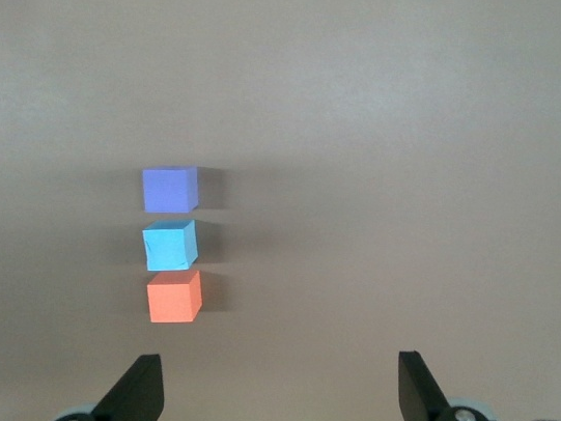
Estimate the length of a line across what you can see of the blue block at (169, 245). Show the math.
True span: about 7.3 cm
Opposite edges: (146, 246), (196, 244)
Apparent span = sqrt((196 - 146)^2 + (246 - 244)^2) = 50 px
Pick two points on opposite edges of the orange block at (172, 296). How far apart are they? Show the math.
True span: about 7.5 cm
Opposite edges: (149, 298), (200, 295)
Apparent span = sqrt((200 - 149)^2 + (298 - 295)^2) = 51 px
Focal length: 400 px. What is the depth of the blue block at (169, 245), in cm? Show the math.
Distance from the camera = focal length * true span / apparent span = 400 * 7.3 / 50 = 58.4 cm
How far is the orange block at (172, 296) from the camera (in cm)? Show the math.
Distance from the camera = focal length * true span / apparent span = 400 * 7.5 / 51 = 58.8 cm
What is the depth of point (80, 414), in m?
0.107
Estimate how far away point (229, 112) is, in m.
0.587
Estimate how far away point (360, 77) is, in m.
0.577
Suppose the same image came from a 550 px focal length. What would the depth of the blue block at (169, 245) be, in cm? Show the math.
Distance from the camera = focal length * true span / apparent span = 550 * 7.3 / 50 = 80.3 cm
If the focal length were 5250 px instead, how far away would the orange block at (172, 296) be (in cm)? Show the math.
Distance from the camera = focal length * true span / apparent span = 5250 * 7.5 / 51 = 772.1 cm
